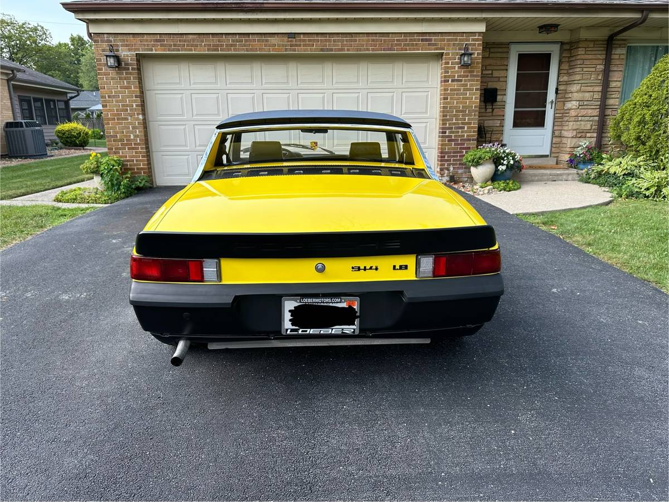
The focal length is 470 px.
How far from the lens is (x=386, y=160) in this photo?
141 inches

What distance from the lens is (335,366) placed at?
2.83m

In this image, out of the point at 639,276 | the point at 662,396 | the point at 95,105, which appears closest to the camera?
the point at 662,396

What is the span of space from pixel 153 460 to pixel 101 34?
28.0 feet

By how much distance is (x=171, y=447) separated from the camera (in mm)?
2141

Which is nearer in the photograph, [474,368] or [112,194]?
[474,368]

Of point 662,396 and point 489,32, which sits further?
point 489,32

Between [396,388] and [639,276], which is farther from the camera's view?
[639,276]

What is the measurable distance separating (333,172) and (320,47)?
6411 mm

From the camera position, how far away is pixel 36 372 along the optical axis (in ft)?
9.28

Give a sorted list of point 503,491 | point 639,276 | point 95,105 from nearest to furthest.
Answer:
point 503,491 → point 639,276 → point 95,105

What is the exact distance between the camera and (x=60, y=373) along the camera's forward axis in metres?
2.81

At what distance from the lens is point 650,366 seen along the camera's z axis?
2.81 metres

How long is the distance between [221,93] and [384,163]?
6462 mm

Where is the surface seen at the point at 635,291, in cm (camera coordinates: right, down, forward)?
(255, 35, 397)

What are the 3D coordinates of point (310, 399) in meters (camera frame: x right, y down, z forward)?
(-0.13, 0.79, 2.51)

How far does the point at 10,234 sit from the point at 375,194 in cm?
573

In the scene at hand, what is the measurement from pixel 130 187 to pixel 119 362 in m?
6.57

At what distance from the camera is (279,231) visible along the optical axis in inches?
82.5

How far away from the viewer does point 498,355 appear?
9.71ft

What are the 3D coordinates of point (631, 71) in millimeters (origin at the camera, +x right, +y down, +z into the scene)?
(6165, -3727, 9727)

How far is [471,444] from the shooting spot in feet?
7.04

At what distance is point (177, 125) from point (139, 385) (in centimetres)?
735
